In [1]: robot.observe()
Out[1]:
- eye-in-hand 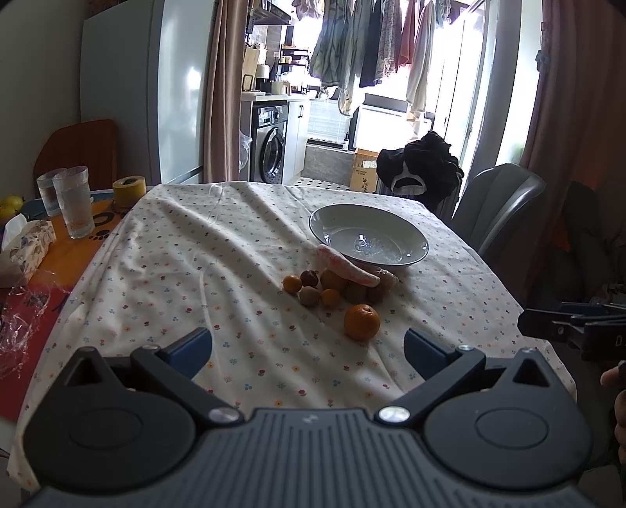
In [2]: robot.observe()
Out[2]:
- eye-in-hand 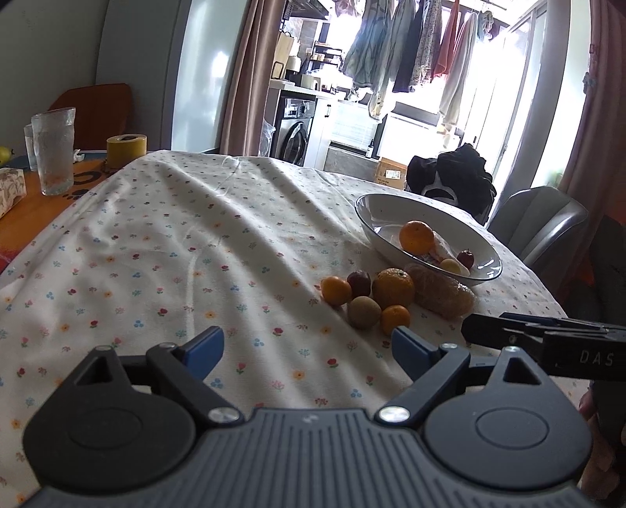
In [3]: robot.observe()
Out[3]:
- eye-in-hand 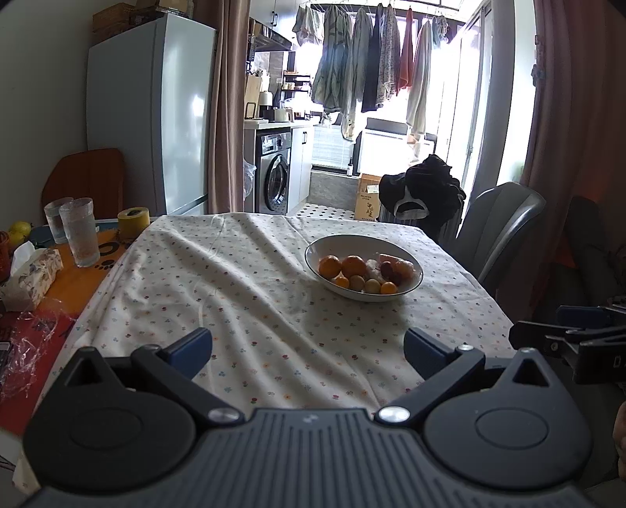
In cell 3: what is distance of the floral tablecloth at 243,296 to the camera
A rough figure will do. 42cm
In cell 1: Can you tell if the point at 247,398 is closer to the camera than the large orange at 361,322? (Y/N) Y
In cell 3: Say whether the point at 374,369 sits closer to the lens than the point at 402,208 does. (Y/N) Y
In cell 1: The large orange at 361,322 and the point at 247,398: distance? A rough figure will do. 14cm
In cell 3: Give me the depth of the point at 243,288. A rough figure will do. 43cm
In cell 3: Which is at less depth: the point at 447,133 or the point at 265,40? the point at 265,40
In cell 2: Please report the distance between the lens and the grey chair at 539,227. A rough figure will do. 82cm
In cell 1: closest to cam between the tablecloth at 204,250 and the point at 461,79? the tablecloth at 204,250
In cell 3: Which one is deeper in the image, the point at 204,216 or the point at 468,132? the point at 468,132
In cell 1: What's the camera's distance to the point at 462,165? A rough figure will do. 147cm
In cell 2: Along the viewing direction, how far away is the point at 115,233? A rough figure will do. 25cm
